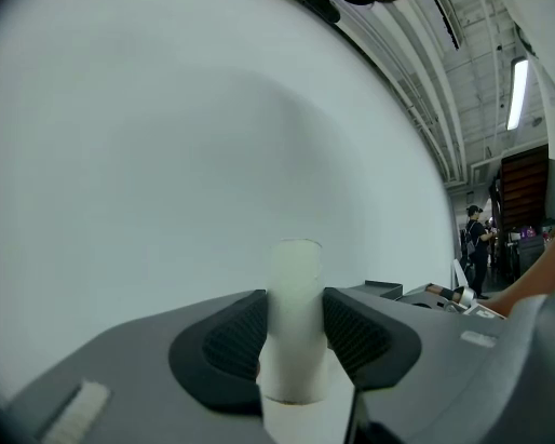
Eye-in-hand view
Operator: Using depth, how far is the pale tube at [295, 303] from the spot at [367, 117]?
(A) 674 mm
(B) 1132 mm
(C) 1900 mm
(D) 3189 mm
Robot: (A) 674 mm
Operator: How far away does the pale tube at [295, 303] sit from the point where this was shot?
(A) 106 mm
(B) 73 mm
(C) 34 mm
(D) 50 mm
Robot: (A) 106 mm
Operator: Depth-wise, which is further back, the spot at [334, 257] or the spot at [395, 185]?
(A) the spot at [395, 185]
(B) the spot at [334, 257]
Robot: (A) the spot at [395, 185]
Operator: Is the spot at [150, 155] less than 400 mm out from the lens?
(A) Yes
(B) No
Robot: (A) Yes
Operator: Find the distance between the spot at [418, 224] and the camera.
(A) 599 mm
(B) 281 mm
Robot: (A) 599 mm
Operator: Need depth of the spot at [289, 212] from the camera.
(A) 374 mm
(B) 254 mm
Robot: (B) 254 mm
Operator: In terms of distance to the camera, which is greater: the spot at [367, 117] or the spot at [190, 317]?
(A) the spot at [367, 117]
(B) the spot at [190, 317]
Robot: (A) the spot at [367, 117]
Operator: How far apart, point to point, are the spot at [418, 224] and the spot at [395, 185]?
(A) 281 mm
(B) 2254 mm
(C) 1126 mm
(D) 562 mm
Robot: (A) 281 mm
